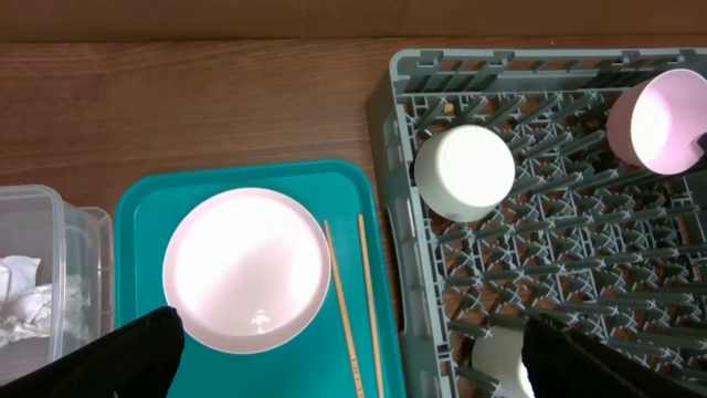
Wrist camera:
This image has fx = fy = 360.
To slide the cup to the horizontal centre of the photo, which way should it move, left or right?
left
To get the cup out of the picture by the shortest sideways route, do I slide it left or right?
right
